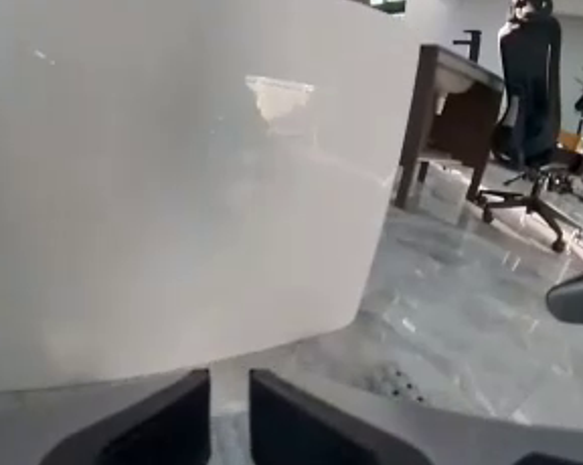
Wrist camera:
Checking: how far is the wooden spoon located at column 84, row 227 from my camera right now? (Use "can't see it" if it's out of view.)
can't see it

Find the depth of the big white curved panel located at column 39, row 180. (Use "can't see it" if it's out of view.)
Approx. 25.2 centimeters.

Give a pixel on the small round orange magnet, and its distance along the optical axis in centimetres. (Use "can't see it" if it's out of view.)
can't see it

